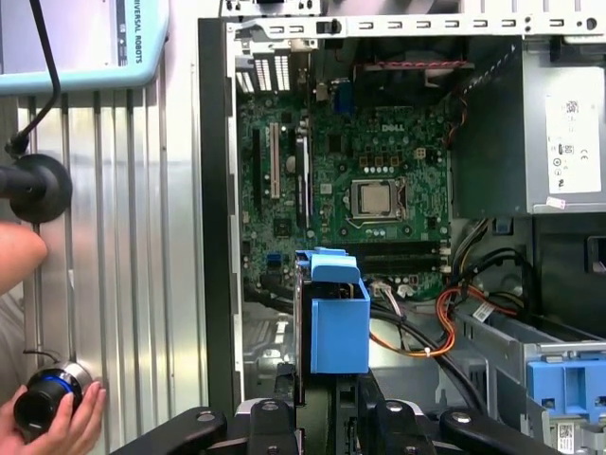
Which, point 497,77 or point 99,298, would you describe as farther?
point 99,298

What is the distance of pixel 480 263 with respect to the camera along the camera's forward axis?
0.444 metres

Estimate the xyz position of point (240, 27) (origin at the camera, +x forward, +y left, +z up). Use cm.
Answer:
(29.0, 4.9, 15.9)

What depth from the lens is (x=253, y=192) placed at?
1.425 ft

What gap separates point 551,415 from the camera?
0.291 meters

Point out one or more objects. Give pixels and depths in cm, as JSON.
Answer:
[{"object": "small black cylinder", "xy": [39, 403], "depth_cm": 40.3}]

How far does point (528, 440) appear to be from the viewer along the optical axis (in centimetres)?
9.3

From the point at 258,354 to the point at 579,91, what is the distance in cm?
33.7

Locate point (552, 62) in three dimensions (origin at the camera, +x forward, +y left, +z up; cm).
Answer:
(29.9, -20.1, 13.7)

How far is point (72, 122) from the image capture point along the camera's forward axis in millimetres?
451

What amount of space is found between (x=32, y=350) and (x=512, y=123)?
1.882 feet

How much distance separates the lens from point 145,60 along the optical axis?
41.1 cm

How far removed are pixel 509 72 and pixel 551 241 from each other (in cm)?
20.4

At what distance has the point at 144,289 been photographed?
0.452m

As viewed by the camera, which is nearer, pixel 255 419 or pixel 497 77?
pixel 255 419

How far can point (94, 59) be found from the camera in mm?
422

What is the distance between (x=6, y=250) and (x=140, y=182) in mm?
153

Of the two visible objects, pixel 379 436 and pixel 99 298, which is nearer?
pixel 379 436
